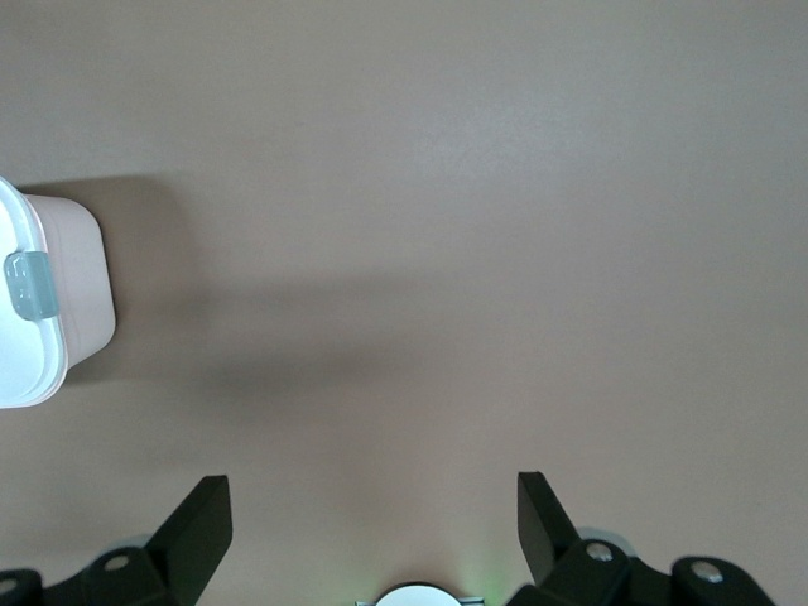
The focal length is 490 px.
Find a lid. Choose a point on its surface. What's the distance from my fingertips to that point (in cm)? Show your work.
Where the fingertips would meet: pixel (375, 482), depth ≈ 16.4 cm
Lid: pixel (32, 341), depth ≈ 47.1 cm
Ahead = object depth - fingertip depth = 47.1 - 16.4 = 30.7 cm
Right of the fingertips ≈ -35.5 cm
Down from the fingertips ≈ -2.4 cm
Distance = √(ahead² + right² + down²) = √(30.7² + (-35.5)² + (-2.4)²) = 47.0 cm
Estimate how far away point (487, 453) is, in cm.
64.8
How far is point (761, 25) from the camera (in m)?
0.533
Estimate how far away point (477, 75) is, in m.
0.554
